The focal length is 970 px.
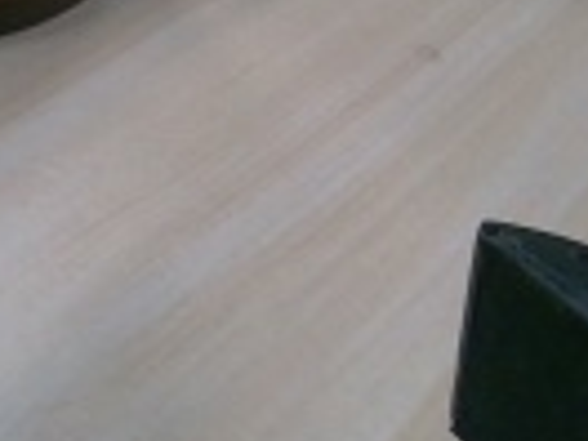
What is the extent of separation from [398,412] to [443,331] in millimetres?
21

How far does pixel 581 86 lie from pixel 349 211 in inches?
3.30

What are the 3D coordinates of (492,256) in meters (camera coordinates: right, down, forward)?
(0.018, 0.003, 0.099)

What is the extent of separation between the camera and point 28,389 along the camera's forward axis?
0.446 ft

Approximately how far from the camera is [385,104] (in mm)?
210

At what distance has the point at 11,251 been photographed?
148mm

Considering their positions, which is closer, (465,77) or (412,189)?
(412,189)

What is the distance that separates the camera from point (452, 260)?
19.2 centimetres

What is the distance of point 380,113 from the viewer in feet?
0.68

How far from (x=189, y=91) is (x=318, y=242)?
0.04 metres

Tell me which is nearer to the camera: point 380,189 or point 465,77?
point 380,189

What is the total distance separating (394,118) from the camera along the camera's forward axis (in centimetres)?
20.9

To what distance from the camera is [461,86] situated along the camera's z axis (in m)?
0.23

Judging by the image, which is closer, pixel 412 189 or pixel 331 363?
pixel 331 363

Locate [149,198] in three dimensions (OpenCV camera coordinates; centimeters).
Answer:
(-2.5, -0.4, 16.7)

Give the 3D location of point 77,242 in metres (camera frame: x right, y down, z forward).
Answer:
(-0.035, 0.004, 0.155)

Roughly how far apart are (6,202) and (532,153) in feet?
0.38

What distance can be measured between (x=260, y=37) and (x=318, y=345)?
7.1 cm

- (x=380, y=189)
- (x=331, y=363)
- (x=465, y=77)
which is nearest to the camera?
(x=331, y=363)

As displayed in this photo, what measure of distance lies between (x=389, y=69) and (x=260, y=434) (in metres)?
0.10

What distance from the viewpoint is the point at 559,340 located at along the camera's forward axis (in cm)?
9.0

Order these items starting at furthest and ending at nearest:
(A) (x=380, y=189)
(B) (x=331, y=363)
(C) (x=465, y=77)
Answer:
(C) (x=465, y=77) → (A) (x=380, y=189) → (B) (x=331, y=363)

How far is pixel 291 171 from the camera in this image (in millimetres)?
187
